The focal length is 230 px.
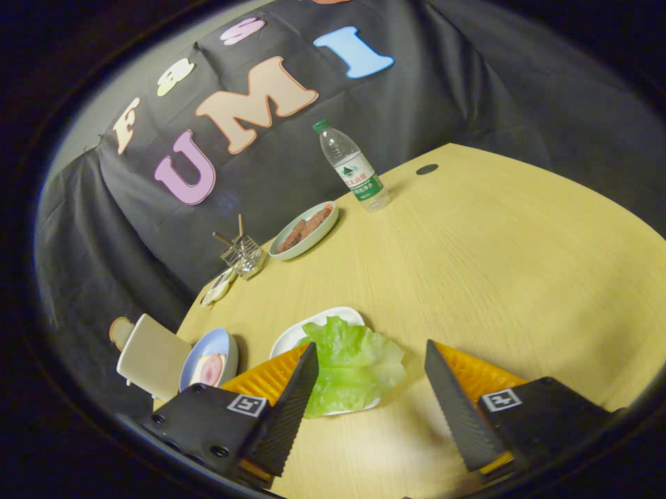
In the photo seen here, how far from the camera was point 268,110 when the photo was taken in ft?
2.087

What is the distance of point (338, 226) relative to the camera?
0.513 meters

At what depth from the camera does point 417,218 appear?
33.4 centimetres

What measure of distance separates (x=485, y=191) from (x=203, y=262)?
43.91 inches

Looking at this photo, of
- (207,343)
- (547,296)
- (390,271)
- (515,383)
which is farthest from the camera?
(207,343)

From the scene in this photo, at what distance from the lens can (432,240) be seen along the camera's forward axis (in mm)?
268

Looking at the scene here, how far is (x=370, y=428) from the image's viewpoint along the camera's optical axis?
4.80 inches

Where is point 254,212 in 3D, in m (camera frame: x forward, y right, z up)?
(0.860, -0.317, 0.168)

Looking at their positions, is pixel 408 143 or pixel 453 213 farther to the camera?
pixel 408 143

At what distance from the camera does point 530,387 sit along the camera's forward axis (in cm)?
4.7

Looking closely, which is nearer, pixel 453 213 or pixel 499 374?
pixel 499 374

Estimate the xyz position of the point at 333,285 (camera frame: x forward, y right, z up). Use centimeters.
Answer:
(32.7, 0.0, -6.0)

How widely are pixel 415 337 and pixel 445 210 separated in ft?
0.740

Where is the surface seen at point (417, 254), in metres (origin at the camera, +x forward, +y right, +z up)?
(0.266, 0.103, -0.007)

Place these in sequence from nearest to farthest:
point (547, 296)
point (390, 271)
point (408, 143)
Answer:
1. point (547, 296)
2. point (390, 271)
3. point (408, 143)

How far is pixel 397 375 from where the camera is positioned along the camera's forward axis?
5.73 inches

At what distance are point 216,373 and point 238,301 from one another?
0.838 feet

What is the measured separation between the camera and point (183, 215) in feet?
2.822

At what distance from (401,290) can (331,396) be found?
0.477 ft

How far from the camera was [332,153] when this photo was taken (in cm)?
39.7

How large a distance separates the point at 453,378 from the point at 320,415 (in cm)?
13.2

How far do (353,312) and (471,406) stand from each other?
0.576 feet

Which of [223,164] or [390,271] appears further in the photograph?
[223,164]
